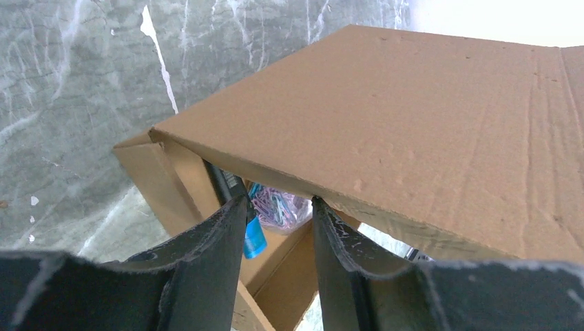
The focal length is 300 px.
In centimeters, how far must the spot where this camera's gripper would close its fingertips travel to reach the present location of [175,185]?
6.0

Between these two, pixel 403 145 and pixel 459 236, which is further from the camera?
pixel 403 145

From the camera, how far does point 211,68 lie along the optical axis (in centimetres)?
25.4

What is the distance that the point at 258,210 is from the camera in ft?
0.856

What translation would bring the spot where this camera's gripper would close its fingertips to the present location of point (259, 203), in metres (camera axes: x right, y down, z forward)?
(-0.022, 0.014, 0.110)

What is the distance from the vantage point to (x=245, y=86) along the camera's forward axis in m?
0.198

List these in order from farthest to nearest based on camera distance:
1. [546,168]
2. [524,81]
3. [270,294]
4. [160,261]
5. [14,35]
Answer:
[270,294] > [524,81] > [14,35] > [546,168] > [160,261]

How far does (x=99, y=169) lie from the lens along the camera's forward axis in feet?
0.619

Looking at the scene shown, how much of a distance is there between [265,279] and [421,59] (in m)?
0.239

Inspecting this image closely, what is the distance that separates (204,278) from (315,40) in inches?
13.79

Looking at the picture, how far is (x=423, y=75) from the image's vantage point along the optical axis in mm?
203

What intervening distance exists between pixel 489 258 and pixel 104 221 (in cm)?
20.9

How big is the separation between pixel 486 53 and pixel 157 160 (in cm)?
25.2

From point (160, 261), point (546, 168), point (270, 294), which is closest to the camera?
point (160, 261)

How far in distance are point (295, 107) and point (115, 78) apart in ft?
0.408

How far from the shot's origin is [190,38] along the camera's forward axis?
0.239m

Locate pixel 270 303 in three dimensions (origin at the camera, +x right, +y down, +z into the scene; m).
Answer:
(-0.018, 0.123, 0.267)

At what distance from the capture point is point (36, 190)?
165 millimetres

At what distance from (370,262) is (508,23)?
0.736m

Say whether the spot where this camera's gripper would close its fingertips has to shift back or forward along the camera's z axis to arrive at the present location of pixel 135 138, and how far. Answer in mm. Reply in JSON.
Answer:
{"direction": "forward", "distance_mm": 26}

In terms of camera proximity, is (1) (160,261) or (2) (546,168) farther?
(2) (546,168)

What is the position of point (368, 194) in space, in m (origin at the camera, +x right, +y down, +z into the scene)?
(0.031, 0.011, 0.119)

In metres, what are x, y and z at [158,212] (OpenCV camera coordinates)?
(-0.094, 0.032, 0.208)

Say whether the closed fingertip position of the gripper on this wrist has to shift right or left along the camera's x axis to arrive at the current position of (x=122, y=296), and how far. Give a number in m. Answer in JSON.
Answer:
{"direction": "left", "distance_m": 0.020}

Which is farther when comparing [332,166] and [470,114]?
[470,114]

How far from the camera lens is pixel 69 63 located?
17.8cm

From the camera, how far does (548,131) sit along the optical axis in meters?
0.150
